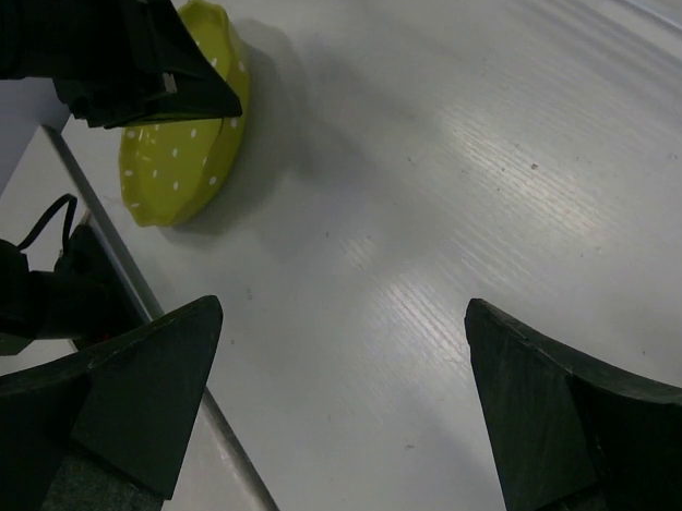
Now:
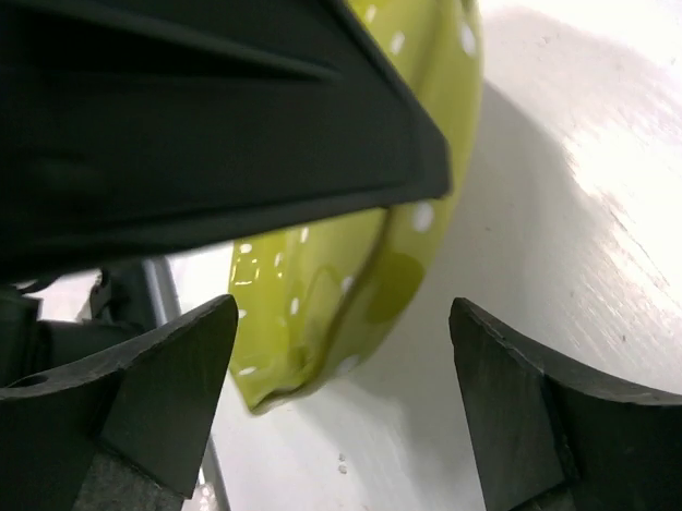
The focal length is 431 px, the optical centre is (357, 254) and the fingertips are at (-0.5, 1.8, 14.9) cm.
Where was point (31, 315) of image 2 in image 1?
[27, 268]
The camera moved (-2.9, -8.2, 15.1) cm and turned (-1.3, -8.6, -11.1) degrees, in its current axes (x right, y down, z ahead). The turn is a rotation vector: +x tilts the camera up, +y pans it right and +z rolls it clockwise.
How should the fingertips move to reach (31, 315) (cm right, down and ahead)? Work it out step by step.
In image 1: (27, 268)
Lens distortion: small
With the camera's turn undone = (27, 268) rotated by (1.3, 8.6, 11.1) degrees = (123, 205)
Disparity in y = 205 - 315 = -110 px
Pixels from centre = 205 - 254 = -49 px
Depth = (focal length * move down - pixels from centre * move ahead) / disparity = (431 * (-8.2) - (-49) * 15.1) / (-110) = (-3534.2 - (-739.9)) / (-110) = -2794.3 / (-110) = 25.4 cm
Right of the camera ~ -19.5 cm
Down from the camera ~ 3.6 cm
Offset = (right, down, depth) - fingertips = (-19.5, 3.6, 25.4) - (-0.5, 1.8, 14.9) = (-19.0, 1.8, 10.5) cm
Is that point where the fingertips would close? no
